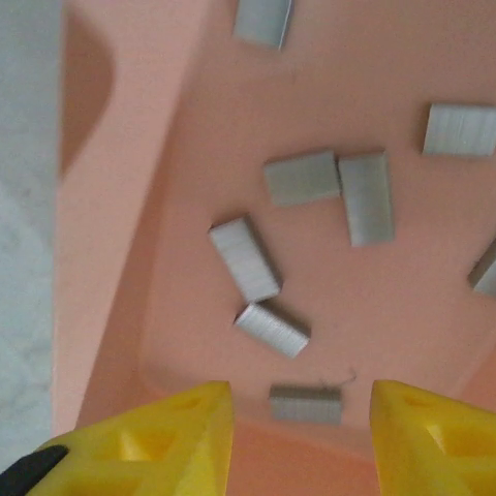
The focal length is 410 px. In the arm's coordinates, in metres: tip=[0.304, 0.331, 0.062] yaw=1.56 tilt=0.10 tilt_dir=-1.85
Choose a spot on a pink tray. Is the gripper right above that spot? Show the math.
Pink tray: at (101, 227)
Going straight down, the gripper lands at: (311, 298)
Gap right in the picture ≈ -0.050 m
Gap up in the picture ≈ 0.034 m
Picture right, in the arm's axes = (cos(yaw), sin(yaw)) = (cos(1.56), sin(1.56)) = (0.011, 1.000)
Picture up, in the arm's axes = (-sin(yaw), cos(yaw)) = (-1.000, 0.011)
Move = gap right * picture right + gap up * picture up = -0.050 * (0.011, 1.000) + 0.034 * (-1.000, 0.011) = (-0.035, -0.050) m
Goal = tip + move = (0.304, 0.331) + (-0.035, -0.050) = (0.269, 0.281) m
Distance to move = sqrt((-0.035)^2 + (-0.050)^2) = 0.061 m
Lined up (within 0.02 m)? 0.061 >= 0.02, so no
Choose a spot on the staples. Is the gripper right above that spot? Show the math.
Staples: at (364, 197)
Going straight down, the gripper lands at: (311, 298)
Gap right in the picture ≈ 0.015 m
Gap up in the picture ≈ 0.037 m
Picture right, in the arm's axes = (cos(yaw), sin(yaw)) = (cos(1.56), sin(1.56)) = (0.011, 1.000)
Picture up, in the arm's axes = (-sin(yaw), cos(yaw)) = (-1.000, 0.011)
Move = gap right * picture right + gap up * picture up = 0.015 * (0.011, 1.000) + 0.037 * (-1.000, 0.011) = (-0.037, 0.015) m
Goal = tip + move = (0.304, 0.331) + (-0.037, 0.015) = (0.267, 0.346) m
Distance to move = sqrt((-0.037)^2 + 0.015^2) = 0.040 m
Lined up (within 0.02 m)? 0.040 >= 0.02, so no
